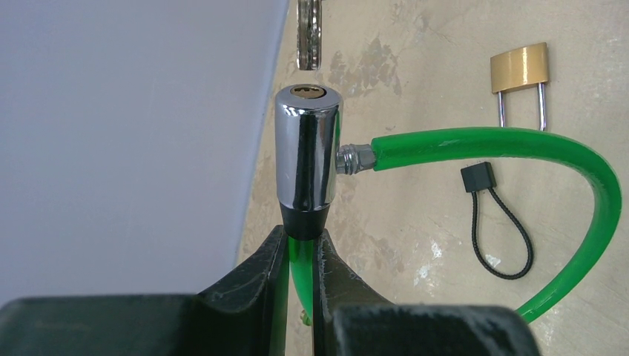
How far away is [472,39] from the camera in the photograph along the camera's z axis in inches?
16.40

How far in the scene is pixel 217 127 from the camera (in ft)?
2.29

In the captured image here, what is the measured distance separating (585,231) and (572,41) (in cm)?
20.3

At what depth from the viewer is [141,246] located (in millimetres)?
648

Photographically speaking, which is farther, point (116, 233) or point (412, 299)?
point (116, 233)

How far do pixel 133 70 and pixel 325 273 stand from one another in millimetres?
623

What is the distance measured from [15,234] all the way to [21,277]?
7.8 cm

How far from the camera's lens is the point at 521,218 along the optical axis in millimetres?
363

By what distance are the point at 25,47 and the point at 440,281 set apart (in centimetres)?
68.1

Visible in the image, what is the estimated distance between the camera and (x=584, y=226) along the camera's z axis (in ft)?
1.06

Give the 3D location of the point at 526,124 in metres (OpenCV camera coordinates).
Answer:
(0.239, -0.065, 0.366)

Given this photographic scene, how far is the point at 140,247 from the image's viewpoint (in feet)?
2.12

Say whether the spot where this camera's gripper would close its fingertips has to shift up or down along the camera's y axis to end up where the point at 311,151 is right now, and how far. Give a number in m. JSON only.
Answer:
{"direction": "up", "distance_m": 0.033}

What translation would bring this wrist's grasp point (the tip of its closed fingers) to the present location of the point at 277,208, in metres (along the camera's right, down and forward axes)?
(-0.081, 0.035, 0.525)

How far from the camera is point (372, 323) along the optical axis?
32 millimetres

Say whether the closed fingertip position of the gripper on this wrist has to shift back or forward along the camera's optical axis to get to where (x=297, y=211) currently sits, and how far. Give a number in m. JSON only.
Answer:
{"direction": "back", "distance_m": 0.036}

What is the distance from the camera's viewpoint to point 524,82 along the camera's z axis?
35.6 centimetres

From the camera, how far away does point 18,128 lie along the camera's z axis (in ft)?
1.58

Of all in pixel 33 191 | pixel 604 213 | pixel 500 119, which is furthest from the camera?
pixel 33 191

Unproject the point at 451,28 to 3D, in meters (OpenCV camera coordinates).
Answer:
(0.182, -0.211, 0.437)

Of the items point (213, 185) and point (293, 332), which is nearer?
point (293, 332)

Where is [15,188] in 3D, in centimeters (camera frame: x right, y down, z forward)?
(-47.9, 1.1, 49.8)

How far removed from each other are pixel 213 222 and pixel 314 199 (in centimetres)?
68.9

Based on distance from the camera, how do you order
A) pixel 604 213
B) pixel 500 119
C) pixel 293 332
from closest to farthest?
pixel 293 332
pixel 604 213
pixel 500 119

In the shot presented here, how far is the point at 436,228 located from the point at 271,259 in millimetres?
377

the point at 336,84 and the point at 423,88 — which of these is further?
the point at 336,84

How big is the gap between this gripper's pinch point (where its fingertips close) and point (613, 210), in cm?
16.5
